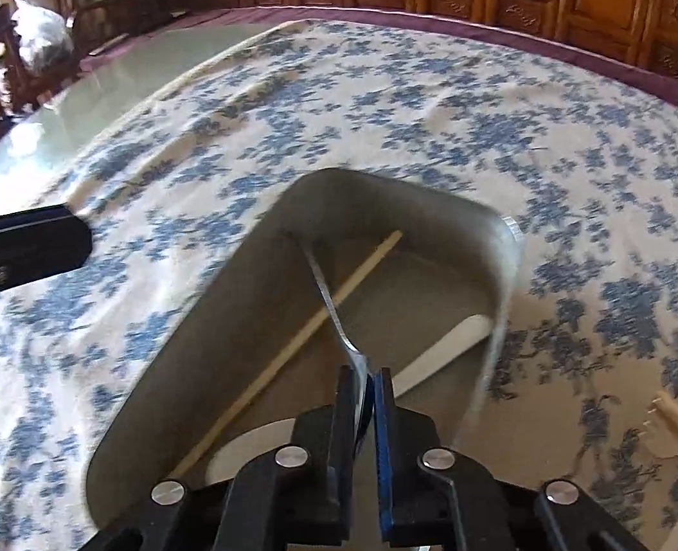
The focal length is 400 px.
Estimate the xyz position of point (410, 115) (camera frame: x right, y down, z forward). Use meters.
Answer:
(0.067, -0.152, 0.350)

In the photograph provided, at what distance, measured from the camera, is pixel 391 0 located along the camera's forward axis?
1056mm

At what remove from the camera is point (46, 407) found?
18.6cm

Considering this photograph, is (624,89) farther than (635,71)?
No

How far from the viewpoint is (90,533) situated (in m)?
0.14

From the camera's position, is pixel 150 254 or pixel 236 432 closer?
pixel 236 432

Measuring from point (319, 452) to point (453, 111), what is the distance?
1.167 ft

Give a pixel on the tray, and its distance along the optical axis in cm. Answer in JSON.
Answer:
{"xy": [508, 261], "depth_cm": 17.9}

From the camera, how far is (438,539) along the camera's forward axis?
2.52 inches

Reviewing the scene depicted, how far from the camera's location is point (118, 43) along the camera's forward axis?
3.862 feet

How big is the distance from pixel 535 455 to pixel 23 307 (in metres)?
0.35

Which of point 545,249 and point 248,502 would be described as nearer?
point 248,502

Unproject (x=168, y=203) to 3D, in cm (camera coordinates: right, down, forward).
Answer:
(-13.8, -5.8, 29.5)

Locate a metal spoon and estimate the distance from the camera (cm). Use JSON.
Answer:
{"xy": [328, 293], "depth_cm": 21.8}

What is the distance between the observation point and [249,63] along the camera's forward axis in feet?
1.59

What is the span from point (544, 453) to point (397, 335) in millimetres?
97

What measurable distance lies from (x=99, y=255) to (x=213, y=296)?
0.16 metres

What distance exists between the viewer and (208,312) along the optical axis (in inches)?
6.66

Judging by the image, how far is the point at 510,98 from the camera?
1.223 feet
